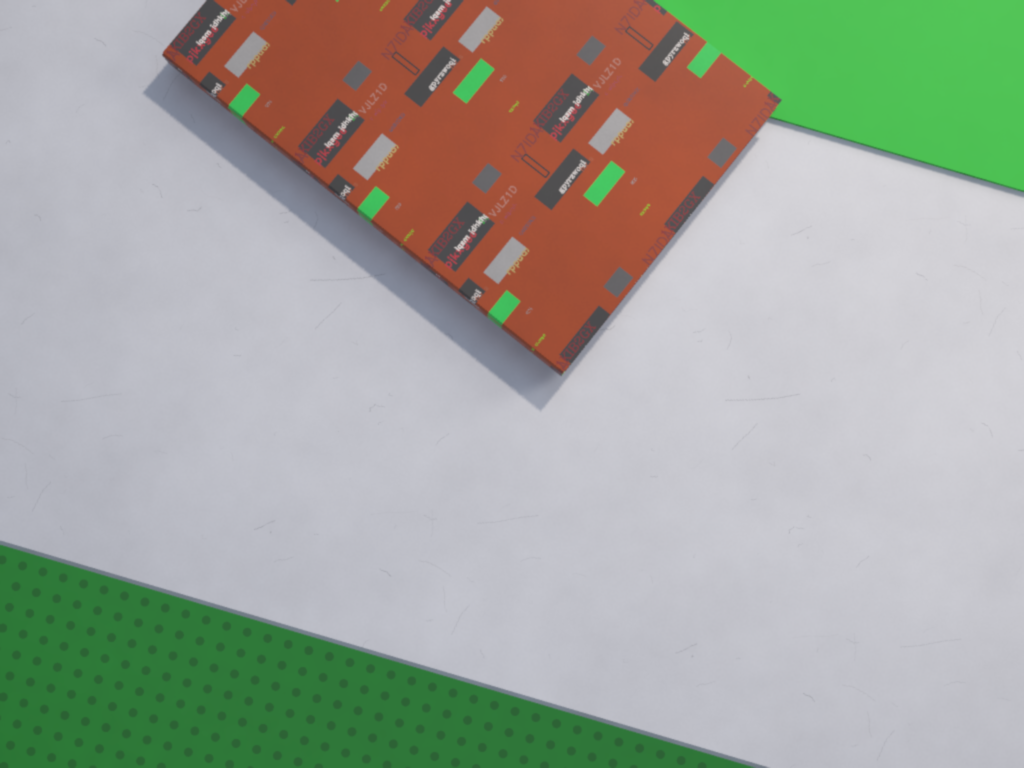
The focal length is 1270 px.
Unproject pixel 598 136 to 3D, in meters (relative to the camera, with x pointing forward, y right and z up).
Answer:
(0.532, 0.036, 0.104)

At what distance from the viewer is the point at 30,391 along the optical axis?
0.539m

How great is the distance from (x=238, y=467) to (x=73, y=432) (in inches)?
2.83

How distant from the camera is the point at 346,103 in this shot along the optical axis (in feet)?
1.750

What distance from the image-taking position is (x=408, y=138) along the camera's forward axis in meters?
0.532

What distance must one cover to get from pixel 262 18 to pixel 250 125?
4.6 centimetres

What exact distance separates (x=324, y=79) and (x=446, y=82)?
0.051 meters

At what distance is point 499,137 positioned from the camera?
53.2 centimetres

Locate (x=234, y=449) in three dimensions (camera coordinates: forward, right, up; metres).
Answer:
(0.537, -0.118, -0.028)

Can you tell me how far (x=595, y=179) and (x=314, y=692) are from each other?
0.734 m

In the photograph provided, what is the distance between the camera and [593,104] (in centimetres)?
53.3

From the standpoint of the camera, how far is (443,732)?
113.1 centimetres

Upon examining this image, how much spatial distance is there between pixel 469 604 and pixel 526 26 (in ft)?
0.804

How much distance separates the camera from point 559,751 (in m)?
1.129

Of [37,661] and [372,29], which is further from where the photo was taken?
[37,661]

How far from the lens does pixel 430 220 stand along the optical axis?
529 mm

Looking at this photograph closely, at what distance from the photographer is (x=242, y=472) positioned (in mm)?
536

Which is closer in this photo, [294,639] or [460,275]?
[460,275]

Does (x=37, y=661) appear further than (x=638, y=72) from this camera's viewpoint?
Yes

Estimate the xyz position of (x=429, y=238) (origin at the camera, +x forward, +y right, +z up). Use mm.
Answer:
(529, -34, 61)

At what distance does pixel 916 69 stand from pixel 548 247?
179mm
